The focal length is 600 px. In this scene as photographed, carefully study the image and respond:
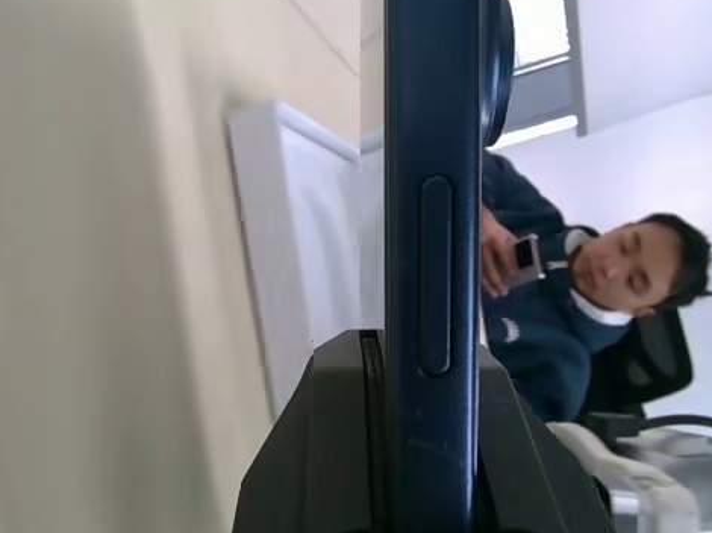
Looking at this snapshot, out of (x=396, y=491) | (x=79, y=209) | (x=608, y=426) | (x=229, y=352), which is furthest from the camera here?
(x=608, y=426)

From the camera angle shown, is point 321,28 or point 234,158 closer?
point 234,158

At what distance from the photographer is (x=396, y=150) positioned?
6.1 cm

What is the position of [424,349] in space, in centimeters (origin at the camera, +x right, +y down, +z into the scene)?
(0.7, 0.8, 6.0)

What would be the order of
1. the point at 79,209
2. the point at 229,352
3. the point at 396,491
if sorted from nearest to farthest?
the point at 396,491, the point at 79,209, the point at 229,352

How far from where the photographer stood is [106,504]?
0.443 ft

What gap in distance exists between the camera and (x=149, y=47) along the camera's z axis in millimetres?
194

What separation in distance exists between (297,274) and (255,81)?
87 mm

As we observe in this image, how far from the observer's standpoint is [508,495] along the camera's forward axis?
0.203 feet

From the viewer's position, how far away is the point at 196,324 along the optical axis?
0.18m

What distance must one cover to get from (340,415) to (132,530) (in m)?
0.10

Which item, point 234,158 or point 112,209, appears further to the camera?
point 234,158

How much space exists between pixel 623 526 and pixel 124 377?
0.544 feet

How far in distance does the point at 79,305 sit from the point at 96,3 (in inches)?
3.66

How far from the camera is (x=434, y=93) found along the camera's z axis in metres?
0.06

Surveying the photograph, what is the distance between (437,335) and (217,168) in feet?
0.56

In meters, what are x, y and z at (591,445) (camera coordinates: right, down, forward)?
(0.100, 0.076, 0.251)

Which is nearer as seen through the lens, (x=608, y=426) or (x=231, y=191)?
(x=231, y=191)

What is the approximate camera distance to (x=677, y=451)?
11.53 inches

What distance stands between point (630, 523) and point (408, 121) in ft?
0.61

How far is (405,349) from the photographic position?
60 mm

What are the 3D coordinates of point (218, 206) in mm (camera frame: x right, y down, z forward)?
(-49, -21, 212)

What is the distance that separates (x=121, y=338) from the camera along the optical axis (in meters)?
0.15
